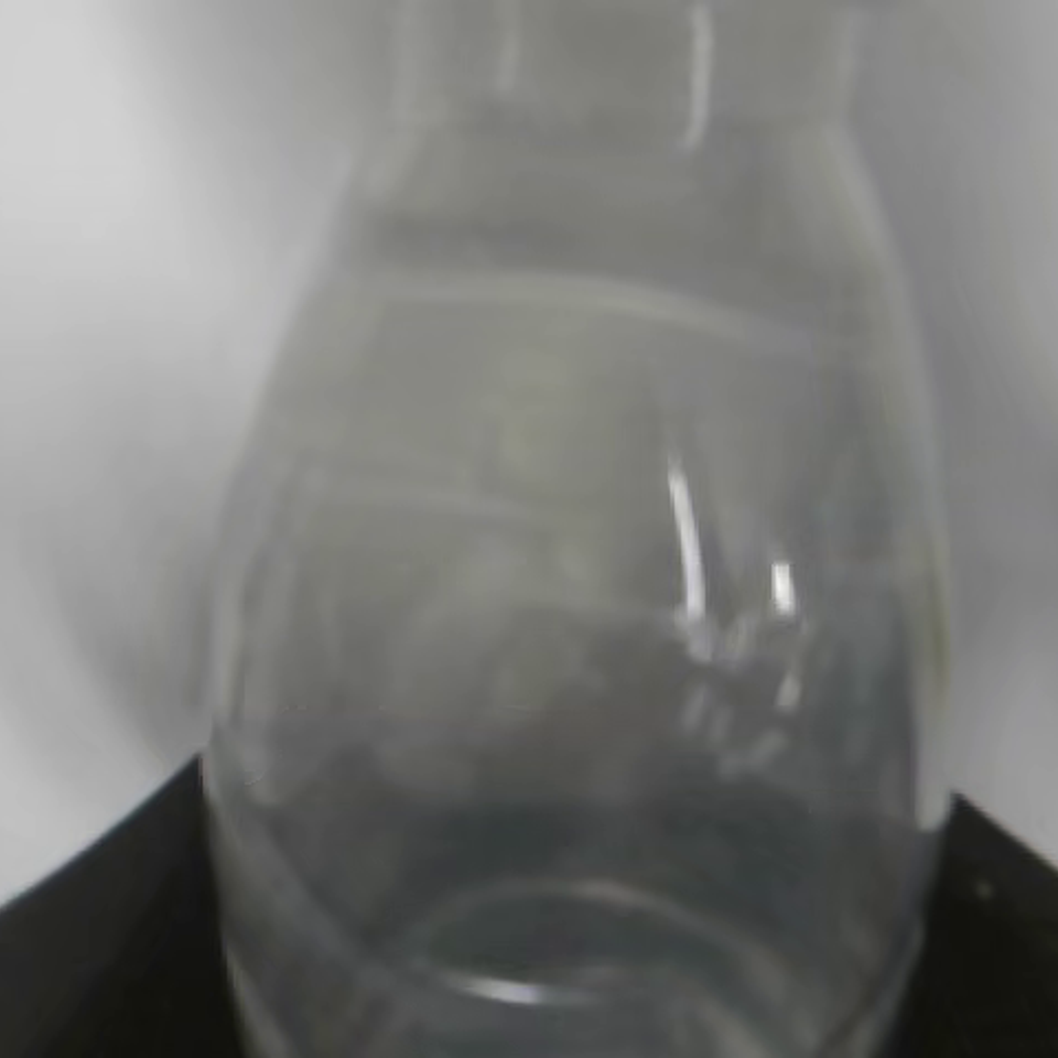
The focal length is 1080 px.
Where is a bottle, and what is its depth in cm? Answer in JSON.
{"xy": [587, 538], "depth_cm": 11.8}
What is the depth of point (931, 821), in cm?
9.2
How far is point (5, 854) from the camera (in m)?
0.134
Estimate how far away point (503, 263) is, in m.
0.103
